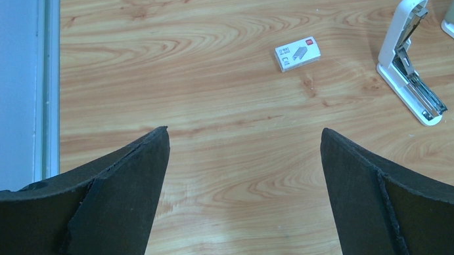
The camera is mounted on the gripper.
[request] How much lateral travel brings the tool tip in line with the white stapler at [397, 71], in centimeters?
[reply] right: 19.2
[request] To get my fingers lined up with the small white cardboard staple box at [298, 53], which way and how far do I move sideways, in centimeters?
[reply] right: 6.8
[request] What is the depth value of the small white cardboard staple box, in centimeters? Leave out the unit.
[reply] 37.1
[request] Can you tell how far the white stapler at [397, 71] is from the camera, in centimeters? Leave out the unit.
[reply] 35.9
